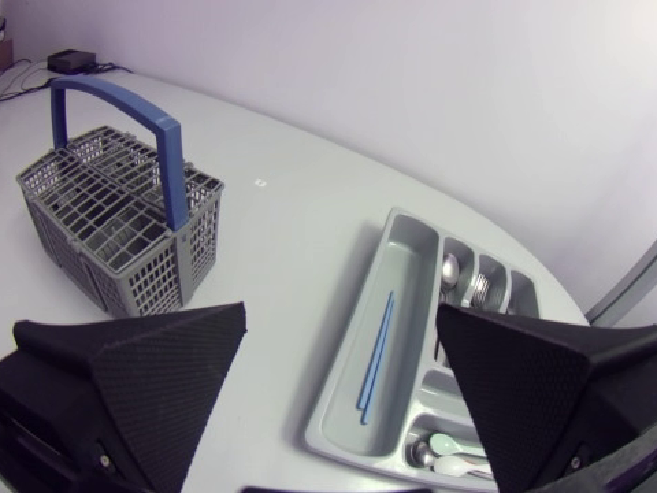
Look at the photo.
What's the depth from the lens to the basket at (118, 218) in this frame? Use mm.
219 mm
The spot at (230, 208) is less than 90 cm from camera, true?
Yes
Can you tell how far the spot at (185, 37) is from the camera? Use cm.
64.0 cm
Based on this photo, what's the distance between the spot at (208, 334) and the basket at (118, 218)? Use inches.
8.2 in
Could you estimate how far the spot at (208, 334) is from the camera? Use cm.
7.8 cm
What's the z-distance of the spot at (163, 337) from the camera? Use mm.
59 mm
